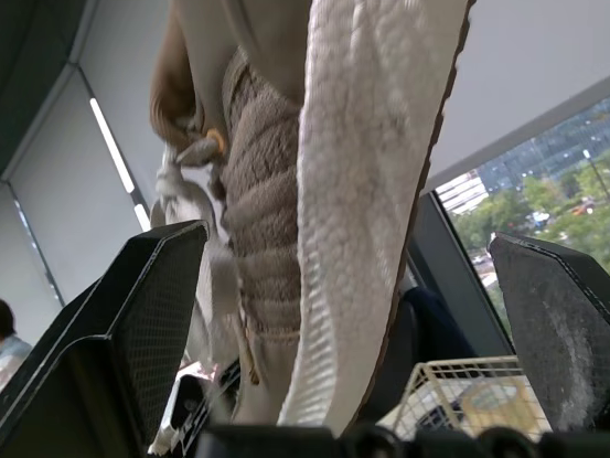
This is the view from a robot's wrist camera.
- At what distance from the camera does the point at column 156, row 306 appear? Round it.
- 8 centimeters
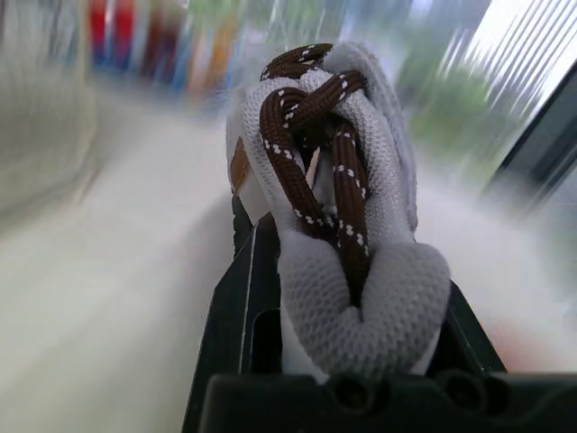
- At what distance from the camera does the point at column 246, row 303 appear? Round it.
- 6 centimeters
